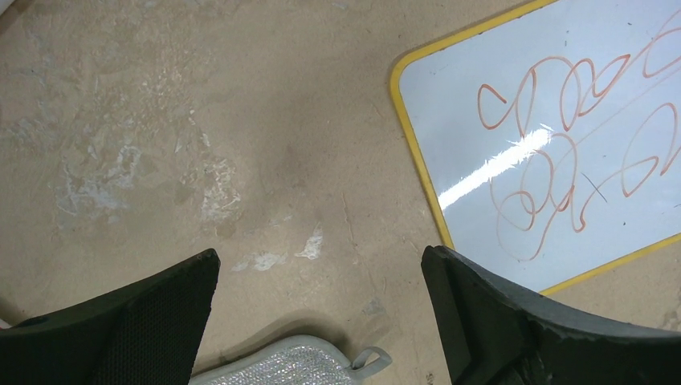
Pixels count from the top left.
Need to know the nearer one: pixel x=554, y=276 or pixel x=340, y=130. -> pixel x=340, y=130
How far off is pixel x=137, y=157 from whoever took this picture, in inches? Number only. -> 9
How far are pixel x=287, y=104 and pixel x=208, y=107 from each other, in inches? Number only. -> 2
